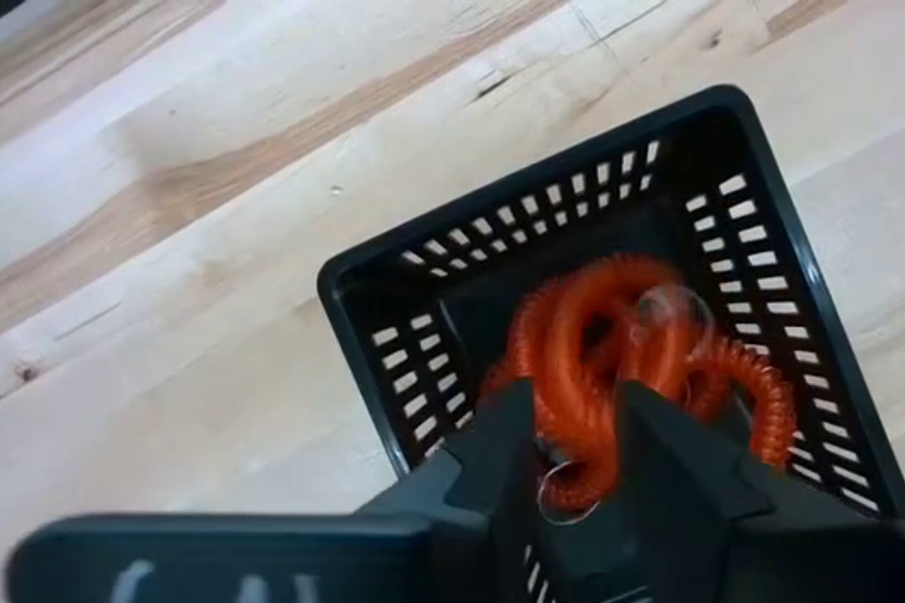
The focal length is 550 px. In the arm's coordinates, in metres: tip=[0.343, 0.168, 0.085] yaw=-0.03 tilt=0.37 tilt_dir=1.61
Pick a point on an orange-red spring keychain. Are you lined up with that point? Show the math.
Orange-red spring keychain: at (672, 356)
Where the gripper would land: (576, 387)
Gap right in the image ≈ 0.025 m
Gap up in the image ≈ 0.008 m
Image right, in the arm's axes = (cos(yaw), sin(yaw)) = (cos(-0.03), sin(-0.03)) = (1.000, -0.030)
Image up, in the arm's axes = (-sin(yaw), cos(yaw)) = (0.030, 1.000)
Move = gap right * image right + gap up * image up = 0.025 * (1.000, -0.030) + 0.008 * (0.030, 1.000) = (0.025, 0.007) m
New position = tip + move = (0.343, 0.168) + (0.025, 0.007) = (0.368, 0.175) m
Length of the move = sqrt(0.025^2 + 0.007^2) = 0.026 m
Lined up (within 0.02 m)? 0.026 >= 0.02, so no
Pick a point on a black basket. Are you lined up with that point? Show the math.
Black basket: at (668, 189)
Where the gripper would land: (576, 387)
Gap right in the image ≈ 0.030 m
Gap up in the image ≈ 0.059 m
Image right, in the arm's axes = (cos(yaw), sin(yaw)) = (cos(-0.03), sin(-0.03)) = (1.000, -0.030)
Image up, in the arm's axes = (-sin(yaw), cos(yaw)) = (0.030, 1.000)
Move = gap right * image right + gap up * image up = 0.030 * (1.000, -0.030) + 0.059 * (0.030, 1.000) = (0.032, 0.058) m
New position = tip + move = (0.343, 0.168) + (0.032, 0.058) = (0.375, 0.226) m
Length of the move = sqrt(0.032^2 + 0.058^2) = 0.066 m
Lined up (within 0.02 m)? 0.066 >= 0.02, so no
